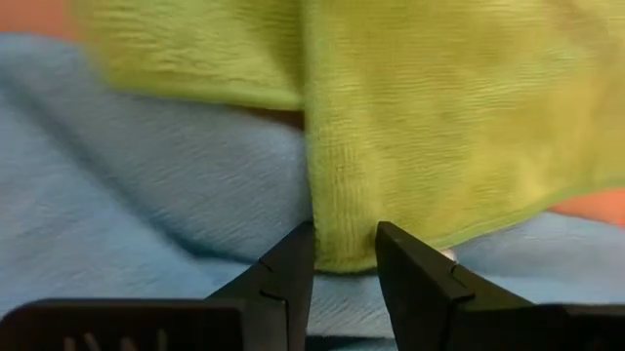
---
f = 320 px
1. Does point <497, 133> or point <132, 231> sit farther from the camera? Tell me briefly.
Probably point <497, 133>.
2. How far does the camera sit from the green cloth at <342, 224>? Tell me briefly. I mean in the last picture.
About 0.105 m.
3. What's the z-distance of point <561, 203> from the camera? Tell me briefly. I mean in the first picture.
0.151 m from the camera.
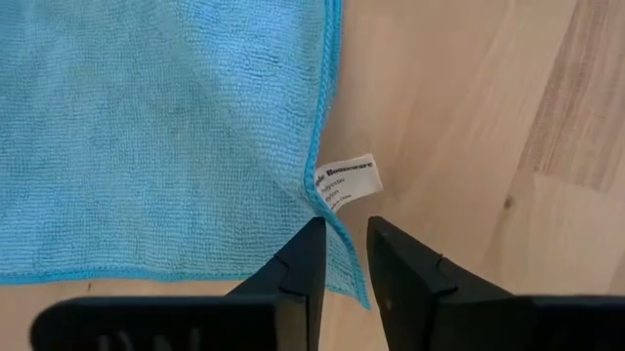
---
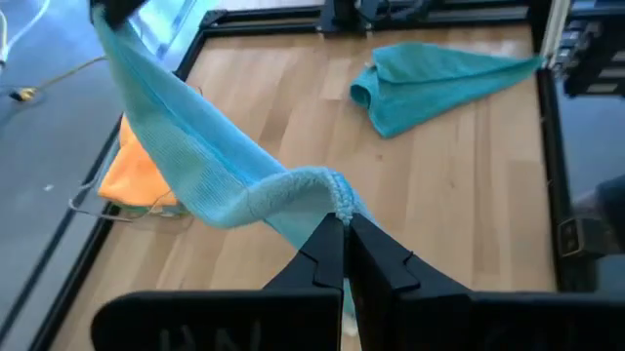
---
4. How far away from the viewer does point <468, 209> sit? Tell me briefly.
Somewhere near 0.459 m.
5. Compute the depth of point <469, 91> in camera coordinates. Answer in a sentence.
I'd estimate 0.540 m.
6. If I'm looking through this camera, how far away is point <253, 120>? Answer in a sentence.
It's 0.634 m away.
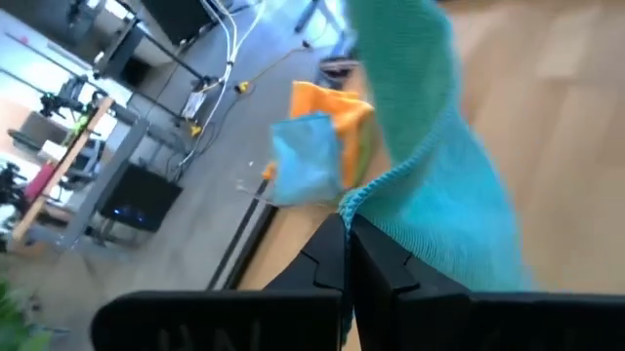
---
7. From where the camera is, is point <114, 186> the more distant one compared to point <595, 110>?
Yes.
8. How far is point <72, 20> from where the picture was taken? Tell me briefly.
Depth: 2.533 m.
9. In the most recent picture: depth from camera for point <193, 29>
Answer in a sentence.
That's 4.061 m.
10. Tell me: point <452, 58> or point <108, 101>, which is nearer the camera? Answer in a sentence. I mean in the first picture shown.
Point <108, 101> is nearer the lens.
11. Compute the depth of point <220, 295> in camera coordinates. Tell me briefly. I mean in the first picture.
Depth: 0.058 m.
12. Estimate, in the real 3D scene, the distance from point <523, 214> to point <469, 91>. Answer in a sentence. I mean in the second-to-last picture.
They're about 0.225 m apart.
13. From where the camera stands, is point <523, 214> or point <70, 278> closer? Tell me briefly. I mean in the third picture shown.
Point <523, 214>, I think.
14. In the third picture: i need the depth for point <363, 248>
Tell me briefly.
Close to 0.080 m.
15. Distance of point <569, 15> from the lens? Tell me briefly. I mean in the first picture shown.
0.122 m.
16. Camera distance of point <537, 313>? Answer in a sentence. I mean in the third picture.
That's 0.035 m.
